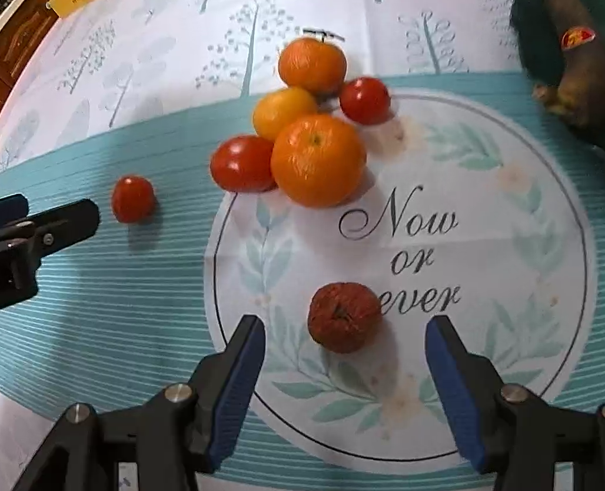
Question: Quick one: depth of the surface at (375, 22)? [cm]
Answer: 21.8

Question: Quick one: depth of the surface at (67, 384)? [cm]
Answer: 19.3

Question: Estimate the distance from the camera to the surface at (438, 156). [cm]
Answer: 17.3

